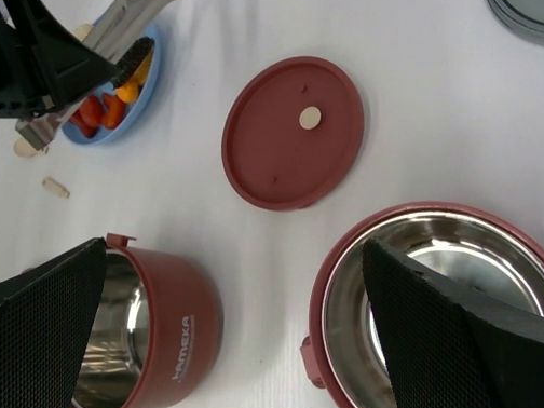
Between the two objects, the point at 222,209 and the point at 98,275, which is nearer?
the point at 98,275

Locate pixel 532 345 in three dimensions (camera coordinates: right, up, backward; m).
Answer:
(0.040, -0.022, -0.068)

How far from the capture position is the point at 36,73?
279mm

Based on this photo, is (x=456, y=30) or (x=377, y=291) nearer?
(x=377, y=291)

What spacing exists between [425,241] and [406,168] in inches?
2.71

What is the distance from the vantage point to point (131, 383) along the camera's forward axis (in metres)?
0.38

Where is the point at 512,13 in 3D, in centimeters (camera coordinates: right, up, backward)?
(17.0, 13.6, -30.4)

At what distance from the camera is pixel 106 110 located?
21.27 inches

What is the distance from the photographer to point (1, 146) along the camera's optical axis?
0.70 meters

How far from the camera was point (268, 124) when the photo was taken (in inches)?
16.09

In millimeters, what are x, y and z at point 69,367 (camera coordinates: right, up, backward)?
(-56, -46, -115)

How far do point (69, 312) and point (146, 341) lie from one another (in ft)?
1.03

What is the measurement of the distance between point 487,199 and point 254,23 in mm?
295

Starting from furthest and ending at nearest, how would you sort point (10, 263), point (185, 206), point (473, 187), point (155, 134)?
point (10, 263), point (155, 134), point (185, 206), point (473, 187)

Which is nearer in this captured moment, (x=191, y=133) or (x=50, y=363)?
(x=50, y=363)

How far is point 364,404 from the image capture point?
0.26 meters

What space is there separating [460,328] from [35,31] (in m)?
0.30

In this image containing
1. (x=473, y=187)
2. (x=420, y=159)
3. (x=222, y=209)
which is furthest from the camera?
(x=222, y=209)

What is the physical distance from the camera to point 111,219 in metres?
0.51

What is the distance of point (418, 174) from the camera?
32.9cm

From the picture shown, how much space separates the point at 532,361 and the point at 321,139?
316mm

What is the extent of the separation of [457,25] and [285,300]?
26.2cm

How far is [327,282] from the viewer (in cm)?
28.5
